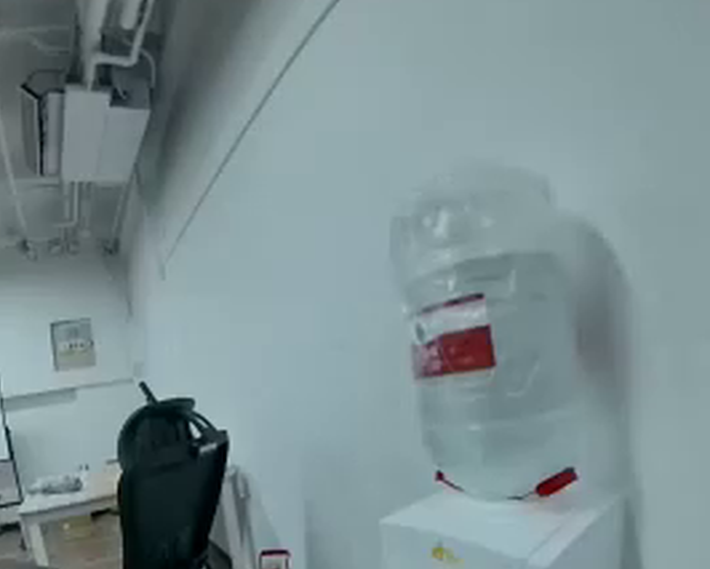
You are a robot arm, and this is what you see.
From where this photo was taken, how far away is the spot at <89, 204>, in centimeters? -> 308.3 centimeters
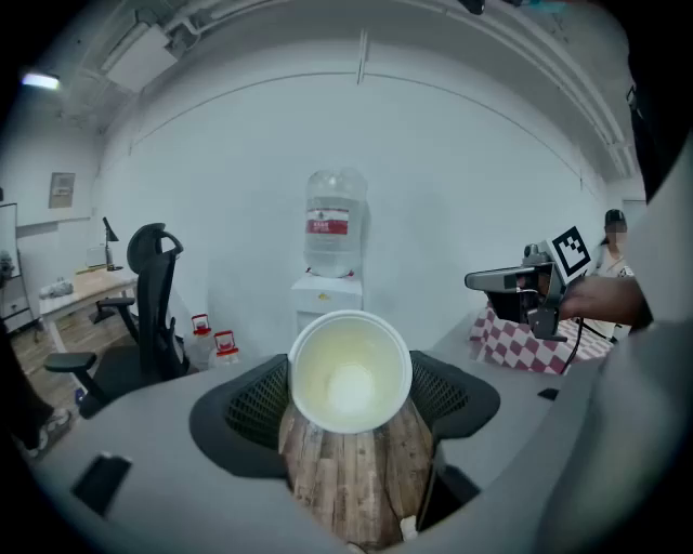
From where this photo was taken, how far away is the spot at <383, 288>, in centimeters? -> 92.5 centimeters
